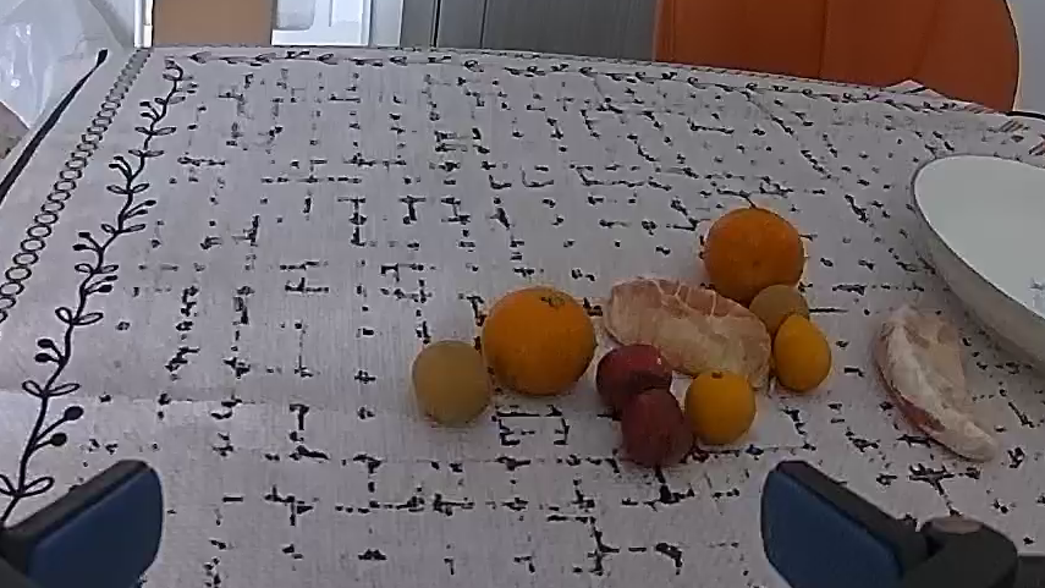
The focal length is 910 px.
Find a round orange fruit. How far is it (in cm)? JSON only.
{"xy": [539, 339], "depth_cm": 30.7}
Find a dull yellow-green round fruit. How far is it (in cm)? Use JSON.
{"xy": [451, 377], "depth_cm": 29.4}
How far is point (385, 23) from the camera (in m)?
1.831
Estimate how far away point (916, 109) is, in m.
0.639
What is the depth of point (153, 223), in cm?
38.9
